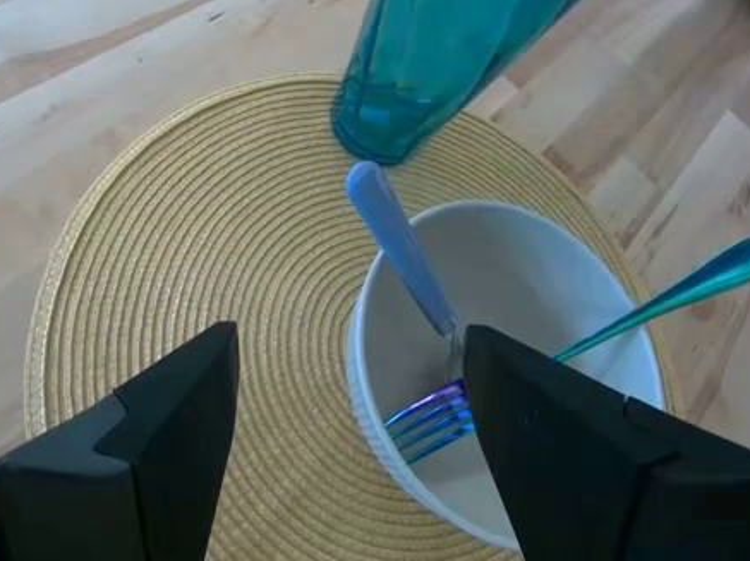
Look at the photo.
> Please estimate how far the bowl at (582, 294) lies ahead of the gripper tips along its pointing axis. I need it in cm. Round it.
19 cm.
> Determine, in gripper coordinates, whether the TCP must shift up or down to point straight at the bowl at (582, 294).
Shift down.
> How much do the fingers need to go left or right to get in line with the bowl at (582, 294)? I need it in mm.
My estimate is 142 mm right.
